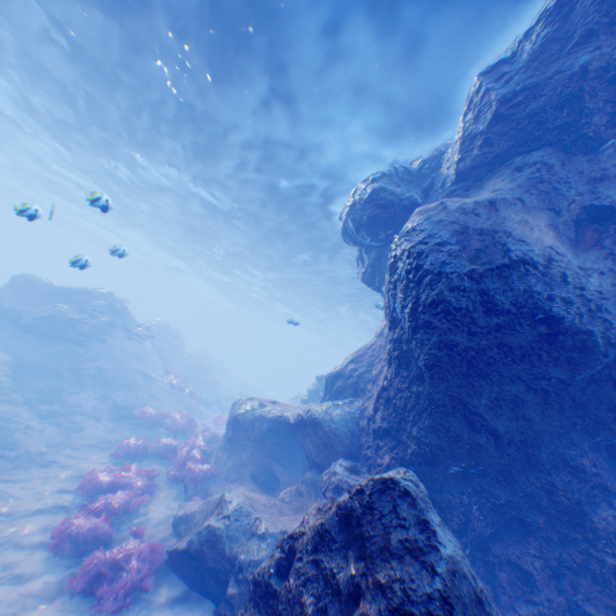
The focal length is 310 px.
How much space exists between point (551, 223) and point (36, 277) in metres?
25.9

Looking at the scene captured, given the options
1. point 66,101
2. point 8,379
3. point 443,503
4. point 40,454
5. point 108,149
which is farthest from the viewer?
point 108,149

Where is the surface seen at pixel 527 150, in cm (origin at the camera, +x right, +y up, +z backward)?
(441, 316, -618)

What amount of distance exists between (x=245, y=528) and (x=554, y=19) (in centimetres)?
1123

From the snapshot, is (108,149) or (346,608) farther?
(108,149)

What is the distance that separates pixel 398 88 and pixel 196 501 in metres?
13.4

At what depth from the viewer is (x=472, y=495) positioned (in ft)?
19.2

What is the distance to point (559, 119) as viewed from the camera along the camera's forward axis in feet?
18.5

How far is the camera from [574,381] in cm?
486

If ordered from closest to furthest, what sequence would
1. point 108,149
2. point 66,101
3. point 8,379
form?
point 8,379 → point 66,101 → point 108,149

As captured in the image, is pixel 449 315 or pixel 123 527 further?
pixel 123 527

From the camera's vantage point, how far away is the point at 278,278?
1230 inches

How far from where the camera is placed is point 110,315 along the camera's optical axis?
67.0 feet

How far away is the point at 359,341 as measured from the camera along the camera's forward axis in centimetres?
4425

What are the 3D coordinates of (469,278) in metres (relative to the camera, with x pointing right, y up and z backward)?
(2.63, 0.48, -5.03)

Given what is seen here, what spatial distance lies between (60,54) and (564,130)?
18.7m

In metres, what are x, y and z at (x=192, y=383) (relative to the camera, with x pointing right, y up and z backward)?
(-10.69, -6.96, -28.39)

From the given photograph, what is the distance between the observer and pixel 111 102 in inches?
587

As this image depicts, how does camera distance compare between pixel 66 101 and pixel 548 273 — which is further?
pixel 66 101

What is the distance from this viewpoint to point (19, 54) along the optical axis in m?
14.3

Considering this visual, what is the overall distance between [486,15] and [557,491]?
9471 mm

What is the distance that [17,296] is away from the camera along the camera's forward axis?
1888 centimetres

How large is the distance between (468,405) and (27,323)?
21.5 metres
